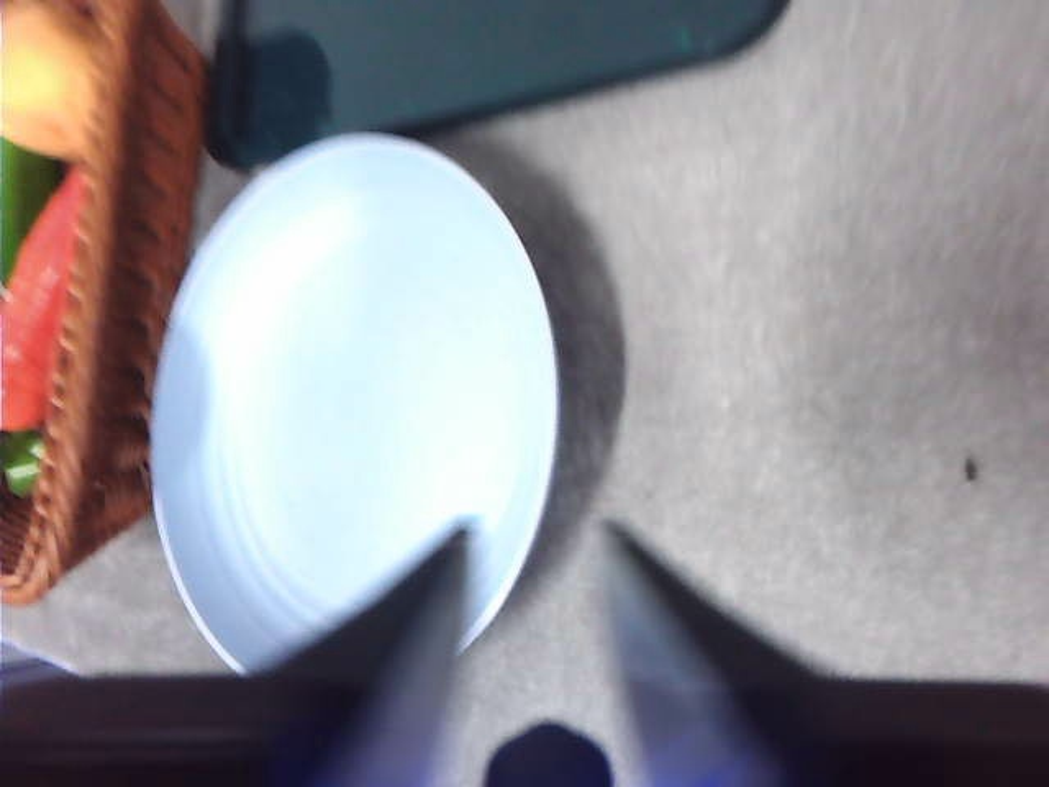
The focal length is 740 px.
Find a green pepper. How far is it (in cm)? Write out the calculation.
Location: (20, 446)
Edges: (22, 432), (22, 495)
Size in the image = 495 - 432 = 63 px
True size: about 3.2 cm
Distance = focal length * true size / size in the image = 740 * 3.2 / 63 = 37.6 cm
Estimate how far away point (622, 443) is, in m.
0.23
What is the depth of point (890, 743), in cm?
5.3
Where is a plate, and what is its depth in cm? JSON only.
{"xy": [354, 405], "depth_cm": 28.5}
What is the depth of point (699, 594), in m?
0.10
